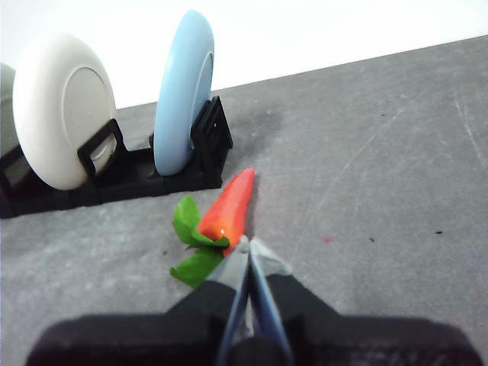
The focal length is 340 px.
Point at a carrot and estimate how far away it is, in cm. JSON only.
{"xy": [224, 220], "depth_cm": 30.9}
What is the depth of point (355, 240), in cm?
30.0
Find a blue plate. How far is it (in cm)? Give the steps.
Location: (187, 79)
Edge pixels: (167, 174), (202, 15)
Span in pixels = sqrt((202 - 167)^2 + (174 - 15)^2) = 163 px
Actual span ≈ 17.9 cm
Distance from the camera = focal length * actual span / span in pixels = 340 * 17.9 / 163 = 37.3 cm
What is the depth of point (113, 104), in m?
0.504
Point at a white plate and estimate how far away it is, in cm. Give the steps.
Location: (63, 95)
Edge pixels: (64, 34), (64, 189)
Span in pixels = 189 - 34 = 155 px
Actual span ≈ 18.1 cm
Distance from the camera = focal length * actual span / span in pixels = 340 * 18.1 / 155 = 39.7 cm
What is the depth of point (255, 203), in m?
0.380
